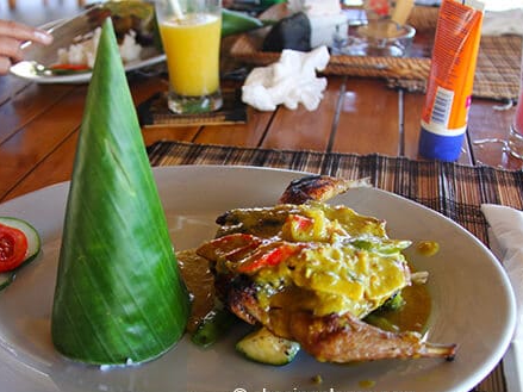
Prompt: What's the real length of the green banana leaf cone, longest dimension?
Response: 17.2 cm.

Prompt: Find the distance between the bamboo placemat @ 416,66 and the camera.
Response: 80.4 cm.

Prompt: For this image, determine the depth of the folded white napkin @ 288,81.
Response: 78.3 cm.

